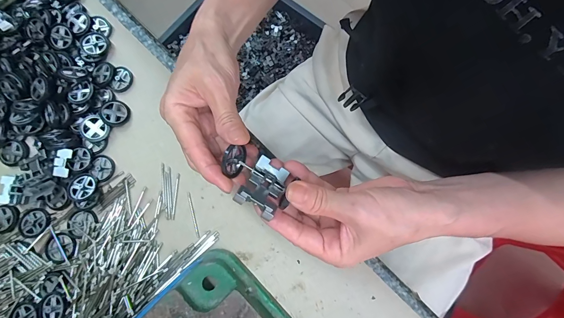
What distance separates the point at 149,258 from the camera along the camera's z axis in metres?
0.280

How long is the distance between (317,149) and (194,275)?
295 millimetres

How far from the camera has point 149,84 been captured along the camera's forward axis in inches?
12.76

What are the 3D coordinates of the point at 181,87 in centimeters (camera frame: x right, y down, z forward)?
(-7.7, -5.5, 23.1)

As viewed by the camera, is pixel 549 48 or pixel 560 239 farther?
pixel 560 239

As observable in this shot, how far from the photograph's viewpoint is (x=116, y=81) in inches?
12.60

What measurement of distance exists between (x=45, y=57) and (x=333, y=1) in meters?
0.827

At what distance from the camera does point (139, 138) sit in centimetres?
31.1

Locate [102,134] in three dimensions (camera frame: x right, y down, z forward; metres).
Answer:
(-0.181, -0.025, 0.305)

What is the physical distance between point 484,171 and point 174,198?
0.977 feet

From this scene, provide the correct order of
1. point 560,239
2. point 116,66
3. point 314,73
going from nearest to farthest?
1. point 560,239
2. point 116,66
3. point 314,73

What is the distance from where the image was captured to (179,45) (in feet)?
2.938

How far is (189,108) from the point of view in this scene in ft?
0.770

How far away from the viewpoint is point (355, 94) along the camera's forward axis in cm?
37.7

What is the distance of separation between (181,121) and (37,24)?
234mm

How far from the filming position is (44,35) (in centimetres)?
32.1

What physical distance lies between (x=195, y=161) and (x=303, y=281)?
0.480ft

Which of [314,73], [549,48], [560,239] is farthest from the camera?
[314,73]

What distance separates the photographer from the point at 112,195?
29.6cm

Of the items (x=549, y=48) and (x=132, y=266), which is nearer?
(x=549, y=48)

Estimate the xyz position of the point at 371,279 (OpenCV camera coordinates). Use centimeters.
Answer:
(8.0, 10.9, 27.2)

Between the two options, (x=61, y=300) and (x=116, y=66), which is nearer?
(x=61, y=300)

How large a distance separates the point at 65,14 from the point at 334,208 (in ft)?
1.186
